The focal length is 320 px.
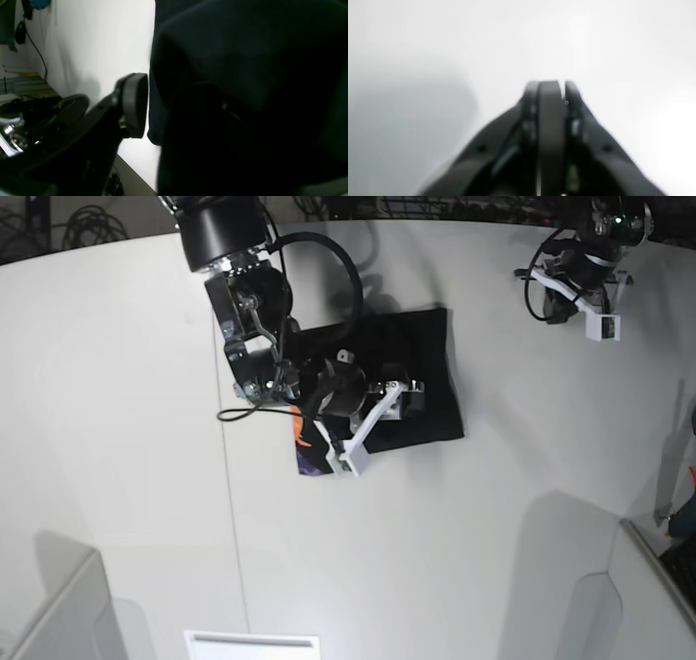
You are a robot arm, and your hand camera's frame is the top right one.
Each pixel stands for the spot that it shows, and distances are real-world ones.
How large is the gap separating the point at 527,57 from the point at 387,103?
0.078 meters

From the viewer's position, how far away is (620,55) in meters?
0.177

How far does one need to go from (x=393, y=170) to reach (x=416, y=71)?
0.177ft

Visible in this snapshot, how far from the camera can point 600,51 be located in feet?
0.581

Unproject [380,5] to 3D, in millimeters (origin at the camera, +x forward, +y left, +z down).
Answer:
(173, 74, -49)

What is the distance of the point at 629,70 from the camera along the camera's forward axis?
17.8 cm

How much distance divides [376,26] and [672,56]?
16.4cm

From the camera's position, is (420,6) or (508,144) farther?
(420,6)

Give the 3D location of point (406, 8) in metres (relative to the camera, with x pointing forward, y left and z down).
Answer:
(0.173, 0.060, -0.047)

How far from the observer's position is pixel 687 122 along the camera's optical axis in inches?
7.03

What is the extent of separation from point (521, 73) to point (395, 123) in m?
0.071

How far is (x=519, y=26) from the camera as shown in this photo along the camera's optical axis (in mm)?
175

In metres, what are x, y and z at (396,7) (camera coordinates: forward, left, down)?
(0.173, 0.066, -0.048)

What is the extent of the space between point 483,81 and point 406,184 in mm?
68

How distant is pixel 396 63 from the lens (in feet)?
0.565

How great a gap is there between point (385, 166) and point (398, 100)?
35mm

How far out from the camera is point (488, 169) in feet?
0.262

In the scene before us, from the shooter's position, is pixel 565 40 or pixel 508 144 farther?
pixel 565 40

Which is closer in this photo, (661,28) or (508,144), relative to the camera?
(508,144)

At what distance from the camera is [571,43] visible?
0.578 ft

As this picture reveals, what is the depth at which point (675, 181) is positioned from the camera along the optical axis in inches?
7.05
